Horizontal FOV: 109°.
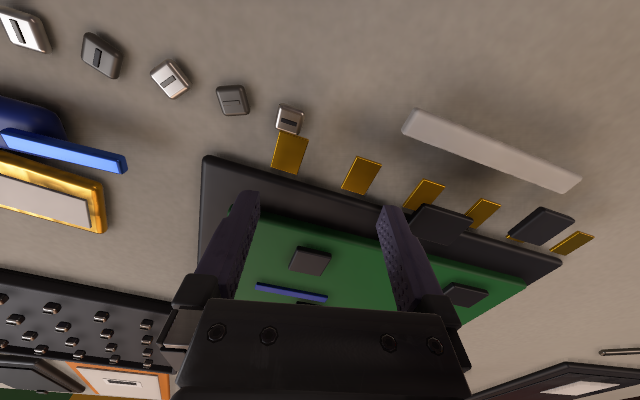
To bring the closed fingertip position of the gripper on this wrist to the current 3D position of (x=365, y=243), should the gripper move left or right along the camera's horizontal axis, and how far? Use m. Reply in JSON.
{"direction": "right", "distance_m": 0.031}

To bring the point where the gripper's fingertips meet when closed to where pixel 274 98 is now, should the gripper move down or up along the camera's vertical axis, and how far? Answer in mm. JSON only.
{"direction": "up", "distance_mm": 55}

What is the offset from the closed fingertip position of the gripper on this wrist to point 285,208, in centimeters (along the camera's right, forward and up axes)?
(-2.3, 1.8, 0.0)

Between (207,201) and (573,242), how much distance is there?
23.5 cm

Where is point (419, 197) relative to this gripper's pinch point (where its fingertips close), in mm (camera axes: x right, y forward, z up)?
(54, -5, 6)

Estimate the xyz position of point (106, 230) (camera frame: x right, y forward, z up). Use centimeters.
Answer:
(-15.7, 16.9, -2.2)

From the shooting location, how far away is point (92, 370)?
375 millimetres

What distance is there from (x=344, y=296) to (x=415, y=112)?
0.156m

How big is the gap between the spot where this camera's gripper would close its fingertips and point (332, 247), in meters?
0.039

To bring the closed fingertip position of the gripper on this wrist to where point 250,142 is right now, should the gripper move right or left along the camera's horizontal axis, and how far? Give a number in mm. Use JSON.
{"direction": "left", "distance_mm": 39}

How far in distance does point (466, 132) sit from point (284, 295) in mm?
174

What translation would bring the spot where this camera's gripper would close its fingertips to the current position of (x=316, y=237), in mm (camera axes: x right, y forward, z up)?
(-3, 20, -19)

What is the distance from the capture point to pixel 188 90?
0.108 meters

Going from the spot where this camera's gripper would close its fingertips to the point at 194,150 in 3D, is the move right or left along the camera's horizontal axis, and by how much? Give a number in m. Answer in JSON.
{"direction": "left", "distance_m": 0.072}

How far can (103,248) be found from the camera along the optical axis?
18.9 cm

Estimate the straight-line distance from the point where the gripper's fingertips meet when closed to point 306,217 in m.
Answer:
0.025

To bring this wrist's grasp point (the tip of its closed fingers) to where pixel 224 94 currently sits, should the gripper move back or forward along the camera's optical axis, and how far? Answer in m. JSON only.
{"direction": "back", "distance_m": 0.023}

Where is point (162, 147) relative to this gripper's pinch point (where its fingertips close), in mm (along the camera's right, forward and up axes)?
(-90, 0, 35)

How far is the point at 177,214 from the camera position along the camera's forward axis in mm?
164

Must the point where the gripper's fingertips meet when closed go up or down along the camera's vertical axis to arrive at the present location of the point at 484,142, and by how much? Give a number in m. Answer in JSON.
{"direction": "up", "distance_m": 0.031}
